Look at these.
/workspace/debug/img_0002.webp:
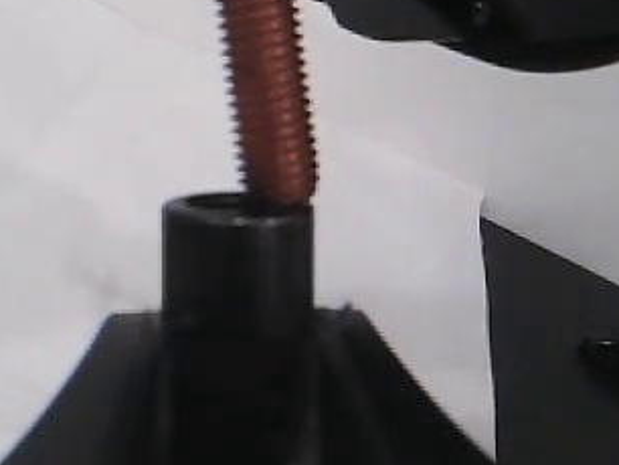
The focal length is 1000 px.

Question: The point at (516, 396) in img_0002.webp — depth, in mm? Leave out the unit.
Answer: 574

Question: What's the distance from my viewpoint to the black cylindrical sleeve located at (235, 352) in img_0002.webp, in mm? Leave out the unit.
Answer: 106

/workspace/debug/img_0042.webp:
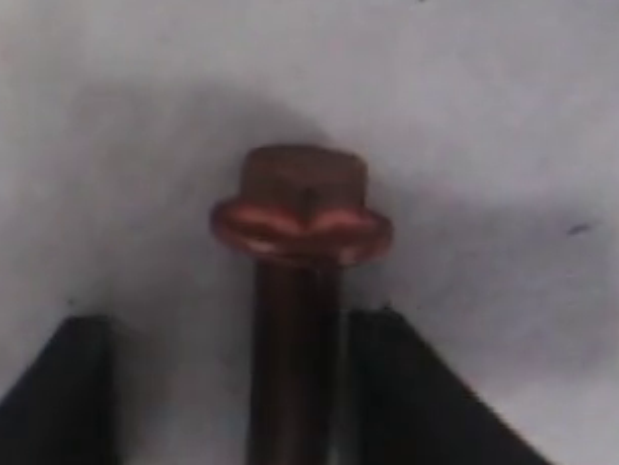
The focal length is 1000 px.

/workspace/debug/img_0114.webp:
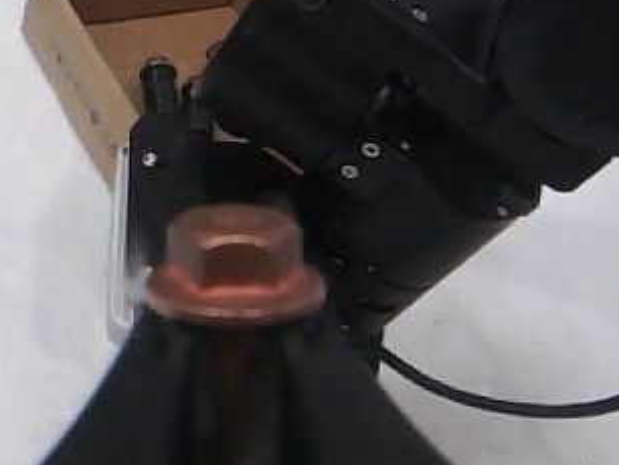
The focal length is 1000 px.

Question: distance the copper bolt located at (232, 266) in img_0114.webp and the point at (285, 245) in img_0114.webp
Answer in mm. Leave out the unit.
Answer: 7

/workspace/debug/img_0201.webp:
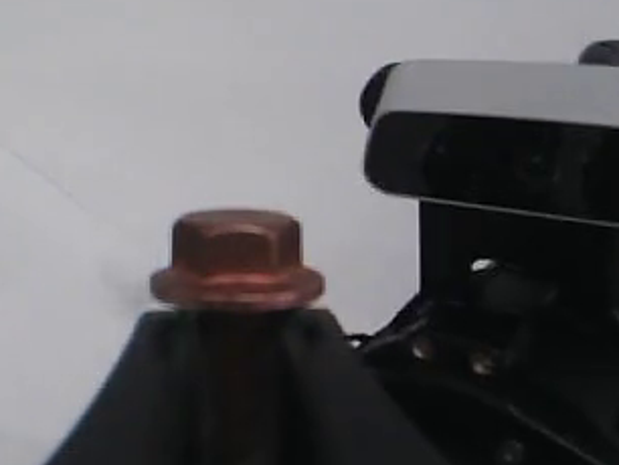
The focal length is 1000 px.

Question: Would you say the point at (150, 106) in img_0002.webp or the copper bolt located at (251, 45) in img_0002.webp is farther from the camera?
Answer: point at (150, 106) in img_0002.webp

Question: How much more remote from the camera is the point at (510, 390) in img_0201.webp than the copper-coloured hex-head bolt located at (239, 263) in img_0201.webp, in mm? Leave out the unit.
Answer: 106

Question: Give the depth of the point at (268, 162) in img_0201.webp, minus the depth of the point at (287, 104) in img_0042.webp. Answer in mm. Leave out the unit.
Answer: 594

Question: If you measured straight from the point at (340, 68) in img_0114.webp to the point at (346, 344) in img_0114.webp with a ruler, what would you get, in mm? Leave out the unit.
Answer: 177

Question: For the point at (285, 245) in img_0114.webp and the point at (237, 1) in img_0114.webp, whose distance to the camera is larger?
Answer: point at (237, 1) in img_0114.webp

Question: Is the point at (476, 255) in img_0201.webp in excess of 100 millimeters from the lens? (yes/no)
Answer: Yes

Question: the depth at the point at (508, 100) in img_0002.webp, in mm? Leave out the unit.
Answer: 675

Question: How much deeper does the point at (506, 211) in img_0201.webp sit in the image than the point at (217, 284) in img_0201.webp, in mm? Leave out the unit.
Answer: 129

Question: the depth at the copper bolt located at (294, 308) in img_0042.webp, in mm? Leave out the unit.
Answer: 112

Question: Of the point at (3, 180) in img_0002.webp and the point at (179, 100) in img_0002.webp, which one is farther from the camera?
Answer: point at (179, 100) in img_0002.webp

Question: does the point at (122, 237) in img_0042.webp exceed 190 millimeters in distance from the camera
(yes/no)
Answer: No

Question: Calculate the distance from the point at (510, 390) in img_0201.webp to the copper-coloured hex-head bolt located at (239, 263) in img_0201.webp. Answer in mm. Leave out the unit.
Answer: 120

